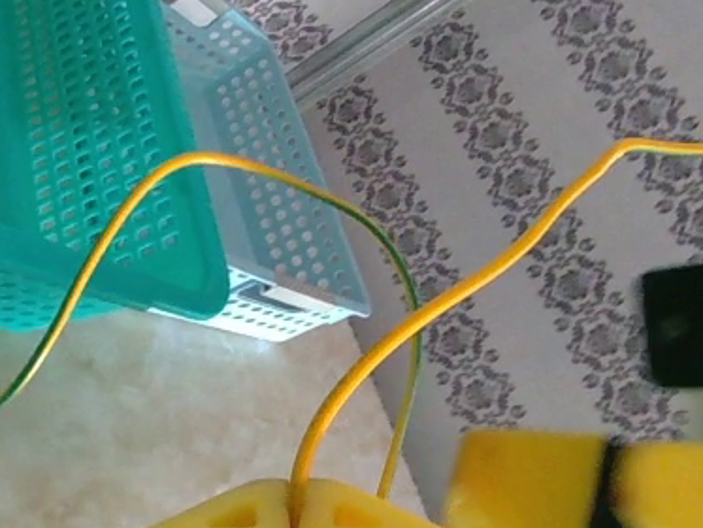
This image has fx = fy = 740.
Between the point at (285, 519) and the point at (490, 498), the one lying at greater depth is the point at (490, 498).
The range from the camera to the point at (485, 129) is 81cm.
The estimated depth of the point at (240, 97) from the camera is 68cm.
A straight line from the point at (151, 415) to the point at (225, 408) would be 8cm long.
From the lens, the point at (244, 521) is about 8cm away.
The point at (490, 498) and the point at (285, 519) are 13cm apart.
In camera coordinates, the point at (225, 408) has a depth of 49cm.
